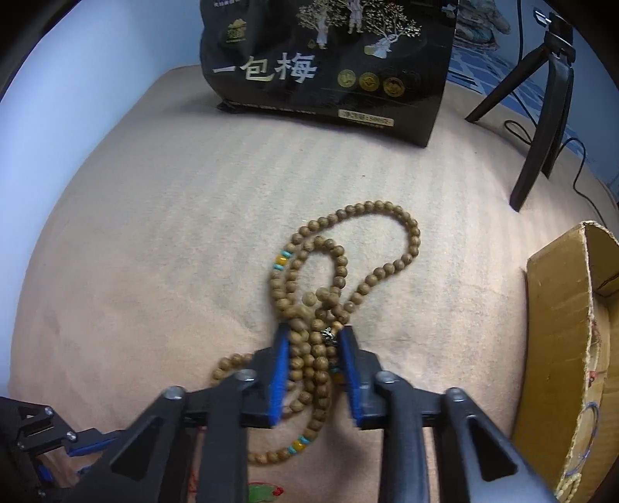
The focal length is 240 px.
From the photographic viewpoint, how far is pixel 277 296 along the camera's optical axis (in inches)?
4.57

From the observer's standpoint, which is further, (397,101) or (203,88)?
(203,88)

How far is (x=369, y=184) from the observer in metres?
0.148

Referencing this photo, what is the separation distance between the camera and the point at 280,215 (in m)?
0.141

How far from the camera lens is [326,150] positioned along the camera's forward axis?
164 mm

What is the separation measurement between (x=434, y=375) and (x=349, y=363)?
5.1 centimetres

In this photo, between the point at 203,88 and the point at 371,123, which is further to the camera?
the point at 203,88

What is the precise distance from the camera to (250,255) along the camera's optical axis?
0.429ft

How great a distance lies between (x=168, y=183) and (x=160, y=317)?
4.47 inches

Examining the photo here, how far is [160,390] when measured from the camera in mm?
101

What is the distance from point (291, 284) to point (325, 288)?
1.7 cm

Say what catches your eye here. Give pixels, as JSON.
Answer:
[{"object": "black snack bag", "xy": [329, 58]}, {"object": "wooden bead necklace", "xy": [340, 263]}, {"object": "open cardboard box", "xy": [561, 348]}, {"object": "black tripod", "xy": [541, 116]}]

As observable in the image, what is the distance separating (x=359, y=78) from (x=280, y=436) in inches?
9.40

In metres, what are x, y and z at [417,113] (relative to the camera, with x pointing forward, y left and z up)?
(0.144, -0.083, 0.122)

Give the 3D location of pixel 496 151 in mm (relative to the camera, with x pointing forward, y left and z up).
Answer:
(169, -192, 122)

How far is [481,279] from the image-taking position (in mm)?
116

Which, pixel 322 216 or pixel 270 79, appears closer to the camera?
pixel 322 216

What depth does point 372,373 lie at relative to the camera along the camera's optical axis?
0.079 m
